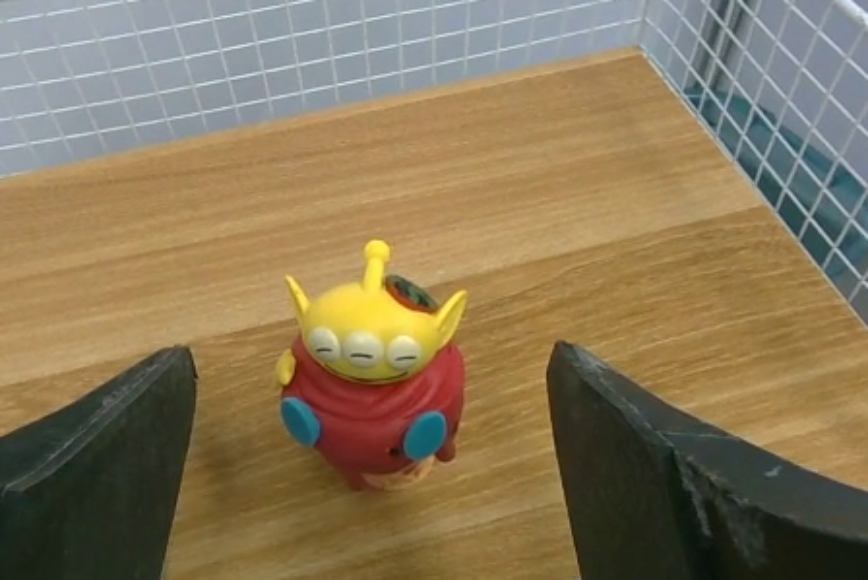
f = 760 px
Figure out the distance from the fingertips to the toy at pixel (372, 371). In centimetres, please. 0.2 centimetres
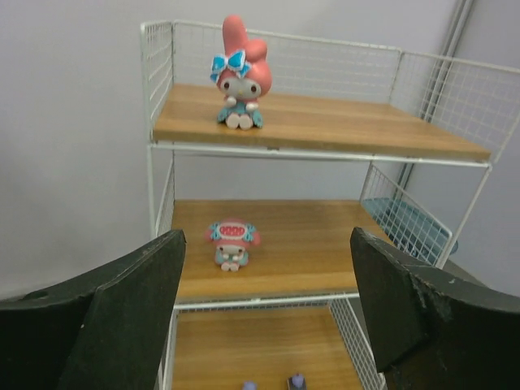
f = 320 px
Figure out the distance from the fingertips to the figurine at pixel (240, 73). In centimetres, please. 13.0 centimetres
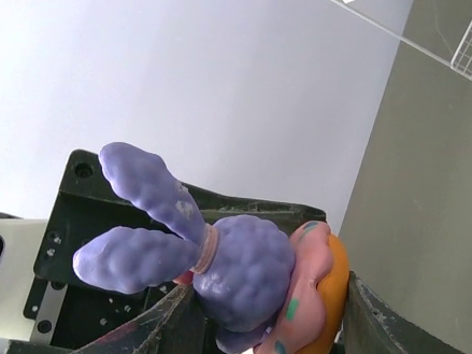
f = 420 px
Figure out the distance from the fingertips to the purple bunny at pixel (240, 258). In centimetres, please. 2.3 centimetres
